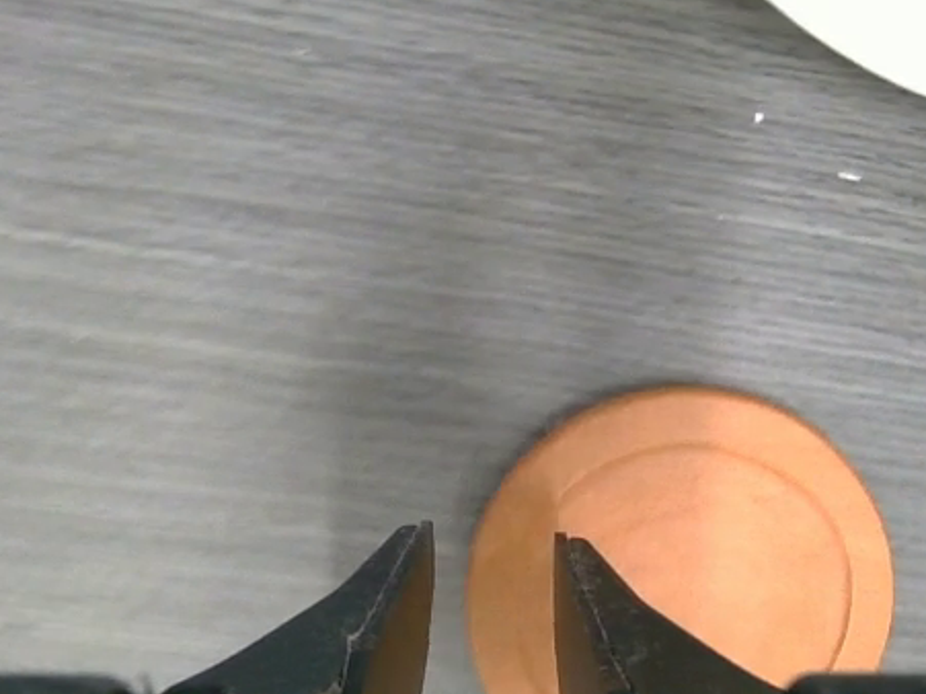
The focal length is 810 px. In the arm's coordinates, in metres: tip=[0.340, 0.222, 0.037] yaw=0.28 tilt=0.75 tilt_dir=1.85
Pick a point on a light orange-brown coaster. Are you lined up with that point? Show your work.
Light orange-brown coaster: pixel (727, 510)
Spot straight below the gripper: (490, 537)
Offset right in the picture ~ 0.049 m
Offset up in the picture ~ 0.005 m
Picture right, in the arm's axes = (cos(yaw), sin(yaw)) = (cos(0.28), sin(0.28)) = (0.961, 0.276)
Picture up, in the arm's axes = (-sin(yaw), cos(yaw)) = (-0.276, 0.961)
Move = offset right * picture right + offset up * picture up = 0.049 * (0.961, 0.276) + 0.005 * (-0.276, 0.961) = (0.046, 0.018) m
Goal = tip + move = (0.340, 0.222) + (0.046, 0.018) = (0.386, 0.240) m
Length of the move = sqrt(0.046**2 + 0.018**2) = 0.049 m
Lined up (within 0.02 m)? 0.049 >= 0.02, so no
